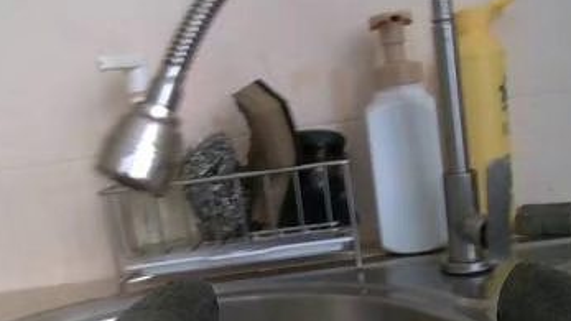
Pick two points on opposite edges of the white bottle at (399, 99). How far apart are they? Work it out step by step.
Physical span ≈ 18.8 cm
Opposite edges: (390, 14), (416, 253)
Apparent span = √((416 − 390)² + (253 − 14)²) = 240 px
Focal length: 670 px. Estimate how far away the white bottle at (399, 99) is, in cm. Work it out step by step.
Distance from the camera = focal length × physical span ÷ apparent span = 670 × 18.8 ÷ 240 = 52.5 cm
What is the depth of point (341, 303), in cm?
48.1
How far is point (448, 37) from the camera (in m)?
0.449
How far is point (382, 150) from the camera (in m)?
0.523
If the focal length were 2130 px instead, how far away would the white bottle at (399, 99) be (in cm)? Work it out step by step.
Distance from the camera = focal length × physical span ÷ apparent span = 2130 × 18.8 ÷ 240 = 166.8 cm
